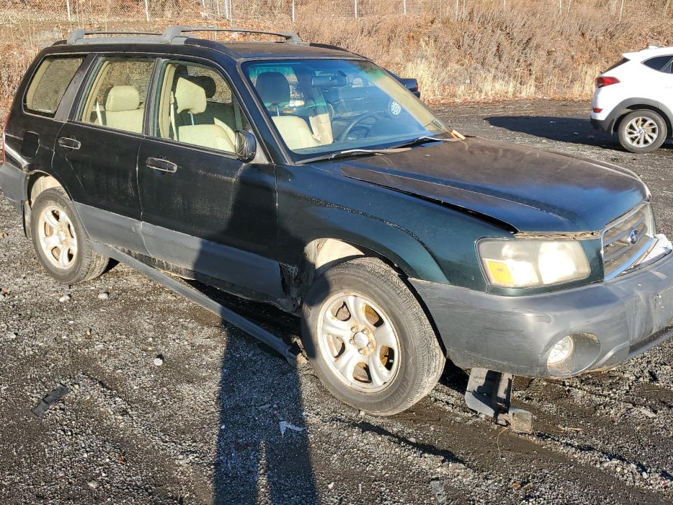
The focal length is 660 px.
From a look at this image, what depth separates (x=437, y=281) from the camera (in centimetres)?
304

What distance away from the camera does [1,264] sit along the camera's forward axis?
5651 mm

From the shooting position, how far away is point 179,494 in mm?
2858

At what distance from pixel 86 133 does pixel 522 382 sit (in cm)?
338

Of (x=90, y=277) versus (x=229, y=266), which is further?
(x=90, y=277)

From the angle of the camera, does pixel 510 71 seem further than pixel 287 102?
Yes

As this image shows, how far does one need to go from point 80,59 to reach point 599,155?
848cm

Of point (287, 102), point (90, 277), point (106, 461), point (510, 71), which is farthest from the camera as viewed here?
point (510, 71)

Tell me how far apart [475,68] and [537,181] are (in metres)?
18.6

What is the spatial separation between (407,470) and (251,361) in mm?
1327

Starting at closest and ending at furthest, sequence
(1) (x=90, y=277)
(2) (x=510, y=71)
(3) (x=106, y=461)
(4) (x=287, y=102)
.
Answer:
(3) (x=106, y=461) → (4) (x=287, y=102) → (1) (x=90, y=277) → (2) (x=510, y=71)

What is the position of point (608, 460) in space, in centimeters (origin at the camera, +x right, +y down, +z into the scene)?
(125, 96, 303)

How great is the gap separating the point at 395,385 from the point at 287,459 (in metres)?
0.62

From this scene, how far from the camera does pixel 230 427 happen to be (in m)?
3.33

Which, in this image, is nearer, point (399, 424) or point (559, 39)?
point (399, 424)

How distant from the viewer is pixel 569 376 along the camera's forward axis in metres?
3.09

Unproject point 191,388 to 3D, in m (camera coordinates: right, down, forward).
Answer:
(-0.80, 0.76, 3.71)

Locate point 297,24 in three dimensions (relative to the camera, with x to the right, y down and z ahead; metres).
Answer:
(-1.30, -7.55, 21.71)

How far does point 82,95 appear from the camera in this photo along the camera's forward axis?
4.82 m

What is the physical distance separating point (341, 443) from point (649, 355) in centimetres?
211

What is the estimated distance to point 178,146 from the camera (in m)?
4.13

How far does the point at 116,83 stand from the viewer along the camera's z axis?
15.4 ft

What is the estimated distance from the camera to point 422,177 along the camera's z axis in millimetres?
3415
